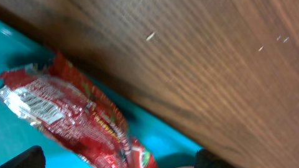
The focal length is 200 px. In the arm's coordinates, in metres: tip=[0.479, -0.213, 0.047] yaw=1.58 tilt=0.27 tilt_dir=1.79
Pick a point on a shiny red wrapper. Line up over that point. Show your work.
Shiny red wrapper: at (76, 128)
Where the gripper would land: (108, 129)
Offset right in the image ≈ -0.018 m
Offset up in the image ≈ 0.003 m
Image right, in the arm's axes = (cos(yaw), sin(yaw)) = (cos(1.58), sin(1.58)) = (-0.009, 1.000)
Image up, in the arm's axes = (-sin(yaw), cos(yaw)) = (-1.000, -0.009)
Move = offset right * image right + offset up * image up = -0.018 * (-0.009, 1.000) + 0.003 * (-1.000, -0.009) = (-0.003, -0.018) m
Goal = tip + move = (0.479, -0.213) + (-0.003, -0.018) = (0.476, -0.231) m
Distance to move = sqrt((-0.003)^2 + (-0.018)^2) = 0.018 m
Lined up already (within 0.02 m)? 0.018 < 0.02, so yes
